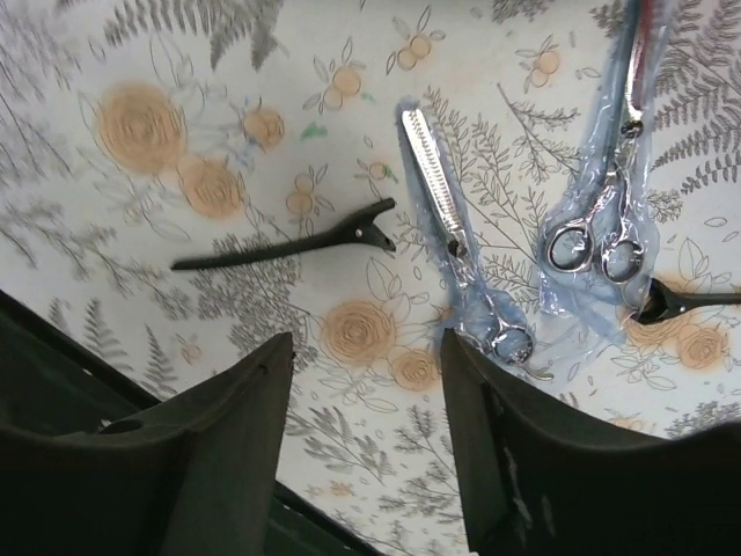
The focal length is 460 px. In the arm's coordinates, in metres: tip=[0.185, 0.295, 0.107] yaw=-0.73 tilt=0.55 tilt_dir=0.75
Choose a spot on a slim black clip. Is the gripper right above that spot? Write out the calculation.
Slim black clip: pixel (359, 228)
Spot straight below the gripper: (359, 262)
Offset right in the picture ≈ 0.000 m
Offset up in the picture ≈ 0.019 m
Picture right, in the arm's axes = (cos(yaw), sin(yaw)) = (cos(-0.73), sin(-0.73)) = (0.745, -0.667)
Picture up, in the arm's axes = (-sin(yaw), cos(yaw)) = (0.667, 0.745)
Move = offset right × picture right + offset up × picture up = 0.000 × (0.745, -0.667) + 0.019 × (0.667, 0.745) = (0.013, 0.014) m
Goal = tip + move = (0.185, 0.295) + (0.013, 0.014) = (0.198, 0.309) m
Length of the move = √(0.013² + 0.014²) = 0.019 m
Lined up (within 0.02 m)? 0.019 < 0.02, so yes
